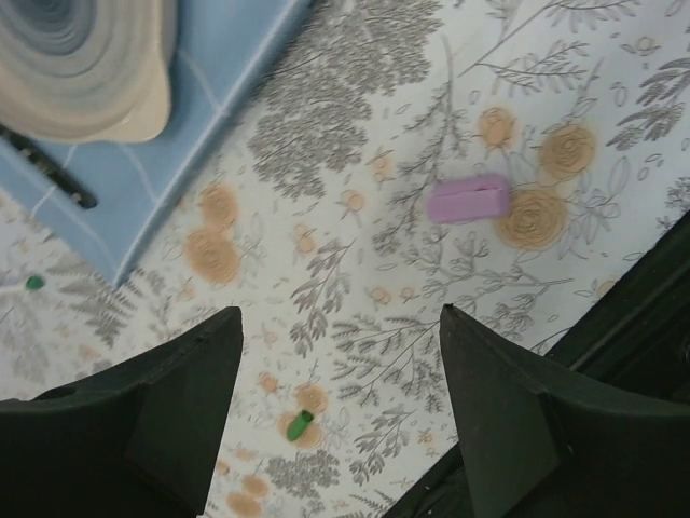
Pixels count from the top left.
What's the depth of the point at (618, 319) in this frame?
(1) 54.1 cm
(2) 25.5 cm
2
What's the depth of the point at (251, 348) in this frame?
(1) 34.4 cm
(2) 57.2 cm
1
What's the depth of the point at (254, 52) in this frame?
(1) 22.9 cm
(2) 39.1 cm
1
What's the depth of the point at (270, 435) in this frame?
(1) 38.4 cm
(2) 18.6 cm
1
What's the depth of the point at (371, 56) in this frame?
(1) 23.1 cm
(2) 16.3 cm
1
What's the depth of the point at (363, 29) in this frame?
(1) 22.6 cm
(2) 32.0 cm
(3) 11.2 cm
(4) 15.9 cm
1
